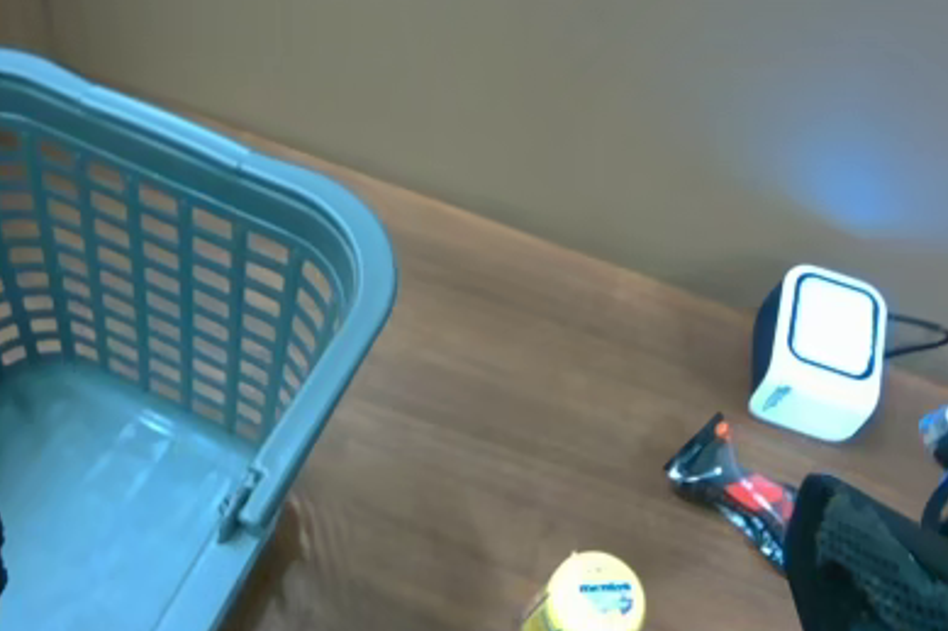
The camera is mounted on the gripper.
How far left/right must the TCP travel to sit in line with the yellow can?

That's 11.7 centimeters to the right.

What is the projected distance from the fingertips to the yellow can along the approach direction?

About 25.3 centimeters along the axis.

